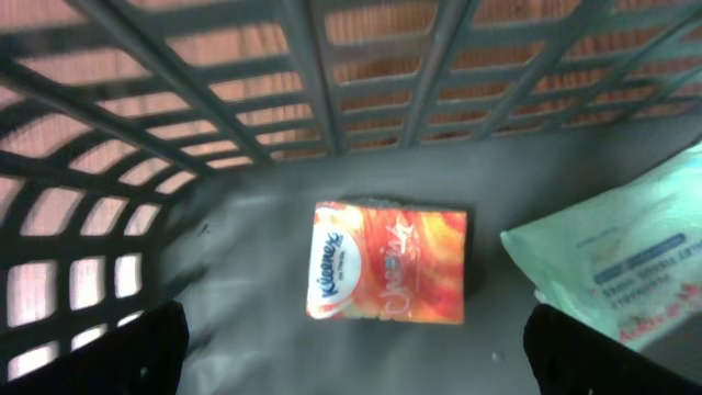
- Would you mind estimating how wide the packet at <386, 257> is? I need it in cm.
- Approximately 7.0 cm.
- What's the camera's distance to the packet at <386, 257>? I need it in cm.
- Approximately 16.4 cm.
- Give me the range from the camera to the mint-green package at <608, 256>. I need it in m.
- Approximately 0.172 m.
